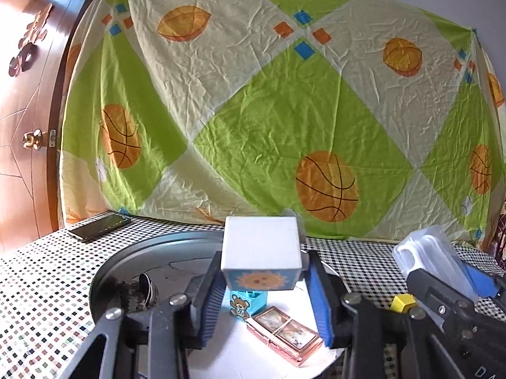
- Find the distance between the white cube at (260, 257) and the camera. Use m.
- Its depth is about 0.103 metres.
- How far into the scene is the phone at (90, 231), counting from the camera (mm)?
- It's 365 millimetres away.
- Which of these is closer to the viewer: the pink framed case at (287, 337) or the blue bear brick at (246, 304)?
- Should be the pink framed case.
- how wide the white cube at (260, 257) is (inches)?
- The white cube at (260, 257): about 1.5 inches.
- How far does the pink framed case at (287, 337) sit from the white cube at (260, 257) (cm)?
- approx 13.8 centimetres
